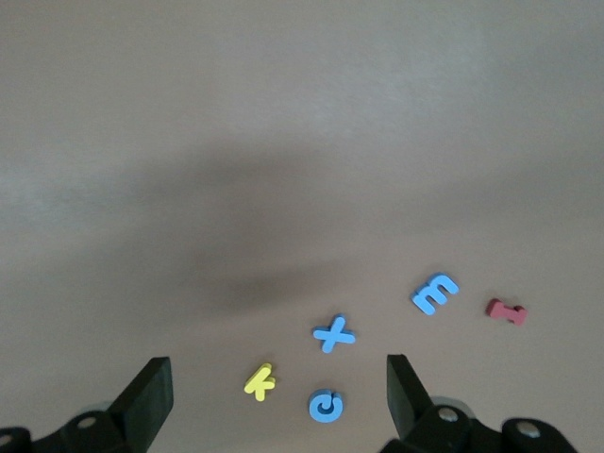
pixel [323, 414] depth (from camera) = 14 in
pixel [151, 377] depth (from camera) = 5 in
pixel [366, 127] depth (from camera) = 11 in
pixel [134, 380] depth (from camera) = 5 in
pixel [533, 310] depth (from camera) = 13 in
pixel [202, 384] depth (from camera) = 14 in
